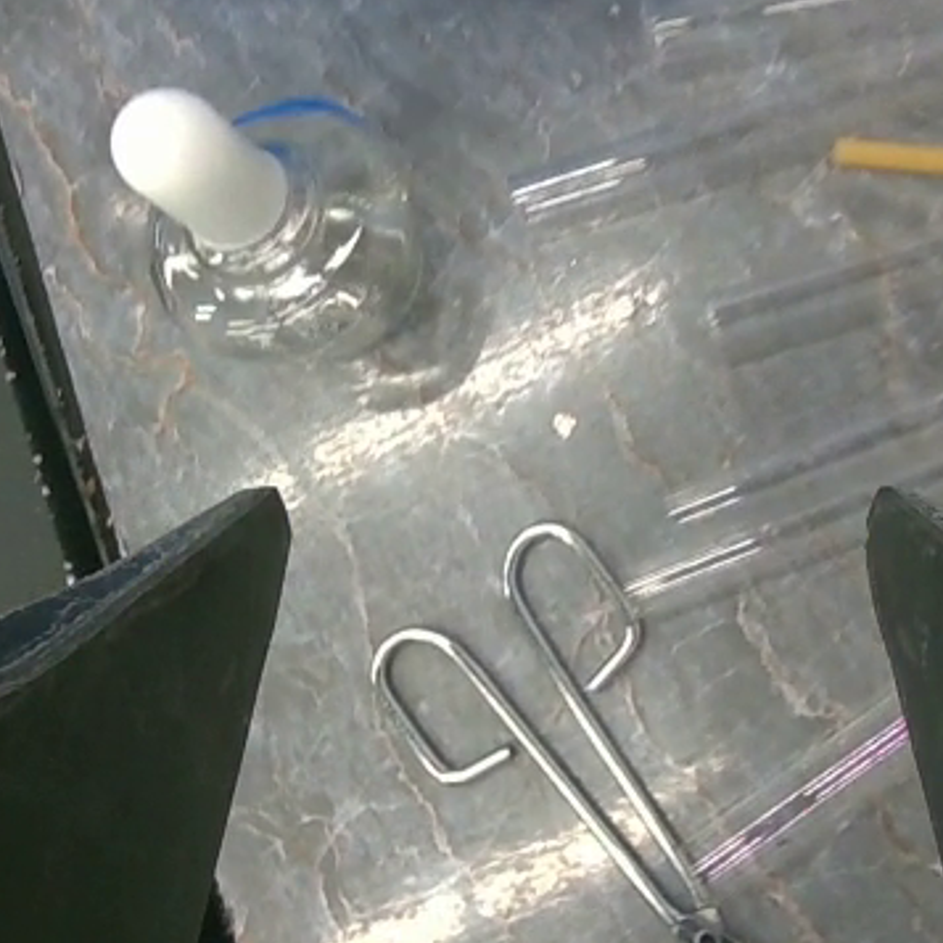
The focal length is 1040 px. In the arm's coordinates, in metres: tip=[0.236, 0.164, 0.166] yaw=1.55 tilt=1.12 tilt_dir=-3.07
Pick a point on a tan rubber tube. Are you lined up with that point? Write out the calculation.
Tan rubber tube: pixel (859, 154)
Going straight down, the gripper lands at: (676, 582)
Offset right in the picture ≈ 0.059 m
Offset up in the picture ≈ 0.123 m
Picture right, in the arm's axes = (cos(yaw), sin(yaw)) = (cos(1.55), sin(1.55)) = (0.021, 1.000)
Picture up, in the arm's axes = (-sin(yaw), cos(yaw)) = (-1.000, 0.021)
Move = offset right * picture right + offset up * picture up = 0.059 * (0.021, 1.000) + 0.123 * (-1.000, 0.021) = (-0.122, 0.062) m
Goal = tip + move = (0.236, 0.164) + (-0.122, 0.062) = (0.114, 0.226) m
Distance to move = sqrt((-0.122)^2 + 0.062^2) = 0.137 m
Lined up (within 0.02 m)? 0.137 >= 0.02, so no
